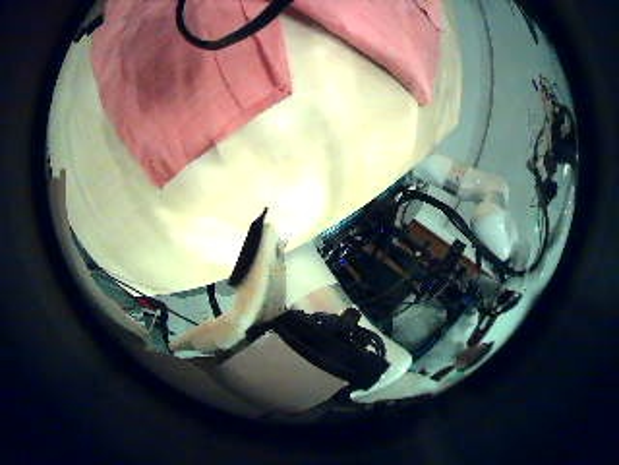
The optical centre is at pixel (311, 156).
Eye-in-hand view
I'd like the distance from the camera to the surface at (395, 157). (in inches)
About 10.1 inches.
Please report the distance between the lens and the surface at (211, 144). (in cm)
About 10.4 centimeters.
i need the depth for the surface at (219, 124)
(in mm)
About 103 millimeters.
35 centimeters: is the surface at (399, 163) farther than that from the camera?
Nope.
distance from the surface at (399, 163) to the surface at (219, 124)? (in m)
About 0.306 meters.
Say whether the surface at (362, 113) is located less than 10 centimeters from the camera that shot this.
Nope.
